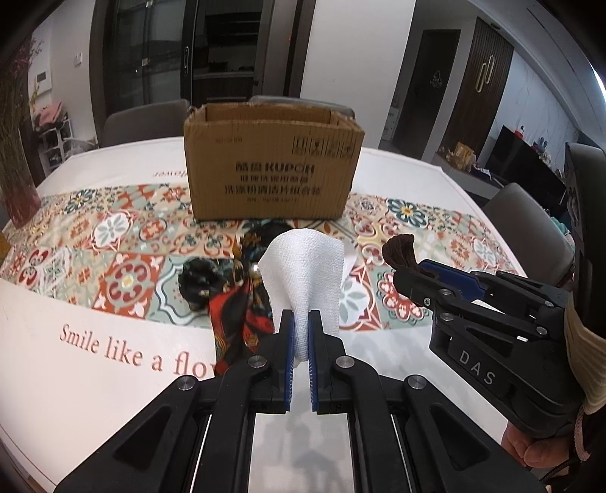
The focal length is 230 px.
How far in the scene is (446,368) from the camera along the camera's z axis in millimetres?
220

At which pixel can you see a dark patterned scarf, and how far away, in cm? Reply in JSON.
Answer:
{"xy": [235, 300], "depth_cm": 19.5}

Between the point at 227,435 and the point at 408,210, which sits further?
the point at 408,210

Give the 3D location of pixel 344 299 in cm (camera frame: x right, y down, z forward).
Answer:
(5.3, 4.9, 27.4)

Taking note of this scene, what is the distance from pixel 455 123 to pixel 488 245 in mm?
2430

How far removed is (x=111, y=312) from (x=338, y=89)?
151.4cm

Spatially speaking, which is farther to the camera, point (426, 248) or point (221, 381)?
point (426, 248)

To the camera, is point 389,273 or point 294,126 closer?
point 294,126

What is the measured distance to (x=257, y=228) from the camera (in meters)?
0.255

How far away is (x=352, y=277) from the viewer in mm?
298

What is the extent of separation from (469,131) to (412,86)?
126.1 centimetres

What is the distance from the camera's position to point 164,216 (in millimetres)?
331

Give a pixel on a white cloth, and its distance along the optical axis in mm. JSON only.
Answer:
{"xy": [303, 273], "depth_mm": 129}

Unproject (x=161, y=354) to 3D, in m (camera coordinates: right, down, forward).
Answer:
(-0.143, 0.099, 0.194)

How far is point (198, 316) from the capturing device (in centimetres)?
23.1

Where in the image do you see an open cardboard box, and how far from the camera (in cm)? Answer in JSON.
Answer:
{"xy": [273, 163], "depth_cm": 27.8}

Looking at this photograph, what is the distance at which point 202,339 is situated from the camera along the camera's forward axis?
21.5cm

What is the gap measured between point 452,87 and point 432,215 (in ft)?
8.675

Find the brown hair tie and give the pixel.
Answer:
(400, 250)

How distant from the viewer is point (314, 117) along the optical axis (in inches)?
14.30

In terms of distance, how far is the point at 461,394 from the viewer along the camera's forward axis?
0.196 metres
